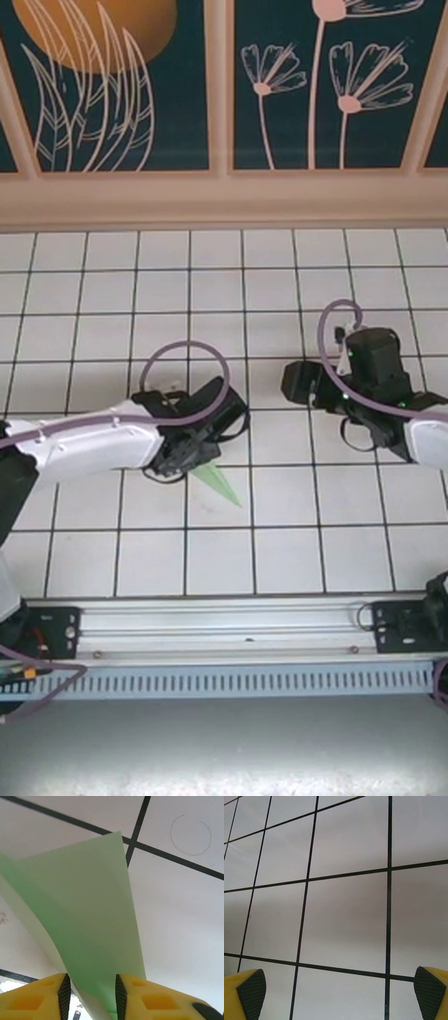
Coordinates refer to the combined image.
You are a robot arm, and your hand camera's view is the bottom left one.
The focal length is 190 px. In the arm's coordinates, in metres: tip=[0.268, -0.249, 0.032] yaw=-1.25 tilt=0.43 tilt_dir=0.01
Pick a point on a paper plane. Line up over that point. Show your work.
Paper plane: pixel (81, 911)
Spot straight below the gripper: (87, 966)
Gap right in the image ≈ -0.004 m
Gap up in the image ≈ 0.034 m
Image right, in the arm's axes = (cos(yaw), sin(yaw)) = (cos(-1.25), sin(-1.25)) = (0.315, -0.949)
Image up, in the arm's axes = (-sin(yaw), cos(yaw)) = (0.949, 0.315)
Move = gap right * image right + gap up * image up = -0.004 * (0.315, -0.949) + 0.034 * (0.949, 0.315) = (0.031, 0.015) m
New position = tip + move = (0.268, -0.249) + (0.031, 0.015) = (0.299, -0.234) m
Length of the move = sqrt(0.031^2 + 0.015^2) = 0.034 m
Lined up before moving (within 0.02 m)? 0.034 >= 0.02, so no
